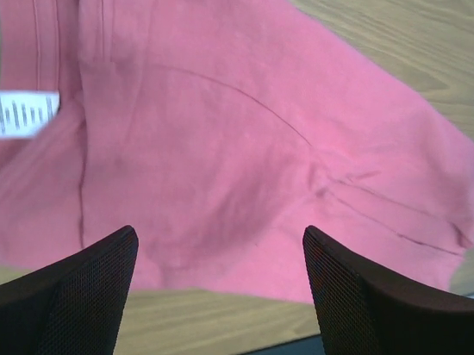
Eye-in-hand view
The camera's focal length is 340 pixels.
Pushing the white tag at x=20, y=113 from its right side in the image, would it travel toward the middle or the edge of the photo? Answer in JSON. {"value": "the edge"}
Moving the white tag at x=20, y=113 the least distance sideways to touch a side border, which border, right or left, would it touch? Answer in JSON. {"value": "left"}
